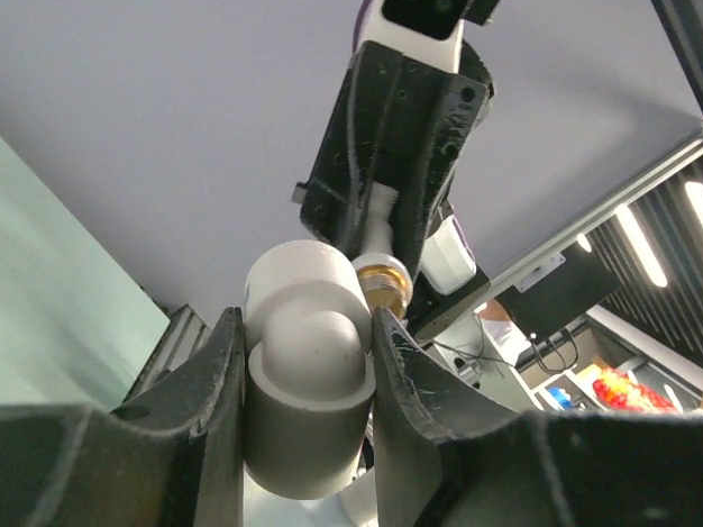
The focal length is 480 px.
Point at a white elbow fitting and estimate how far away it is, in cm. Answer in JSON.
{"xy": [311, 381], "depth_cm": 11.3}
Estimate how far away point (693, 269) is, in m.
3.44
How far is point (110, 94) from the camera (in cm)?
75.3
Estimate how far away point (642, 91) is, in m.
0.80
